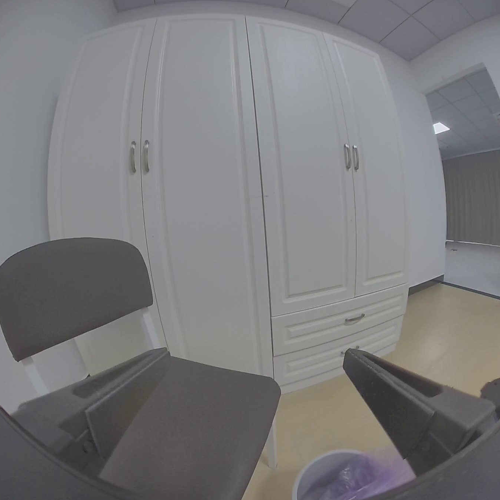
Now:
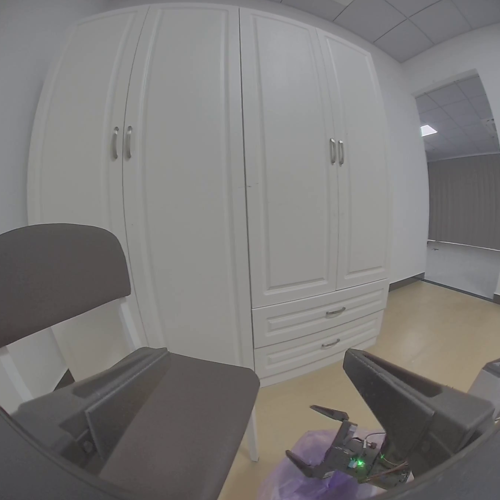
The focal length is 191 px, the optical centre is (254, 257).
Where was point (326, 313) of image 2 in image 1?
[345, 320]
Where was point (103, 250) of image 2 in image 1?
[125, 262]
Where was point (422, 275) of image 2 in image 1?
[442, 277]
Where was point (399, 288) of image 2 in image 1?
[419, 292]
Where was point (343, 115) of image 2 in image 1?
[356, 120]
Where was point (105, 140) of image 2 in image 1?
[123, 155]
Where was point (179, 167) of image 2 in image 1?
[197, 180]
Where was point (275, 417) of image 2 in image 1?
[293, 424]
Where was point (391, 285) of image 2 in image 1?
[411, 289]
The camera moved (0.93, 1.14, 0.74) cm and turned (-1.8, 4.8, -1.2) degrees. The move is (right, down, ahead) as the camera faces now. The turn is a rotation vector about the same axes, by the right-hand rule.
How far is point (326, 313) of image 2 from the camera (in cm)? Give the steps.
Match in image 1: (345, 320)
Lens distortion: too large to triangulate
Depth ~ 82.0 cm
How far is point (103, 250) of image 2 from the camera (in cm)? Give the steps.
Match in image 1: (125, 262)
Lens distortion: too large to triangulate
Depth ~ 39.5 cm
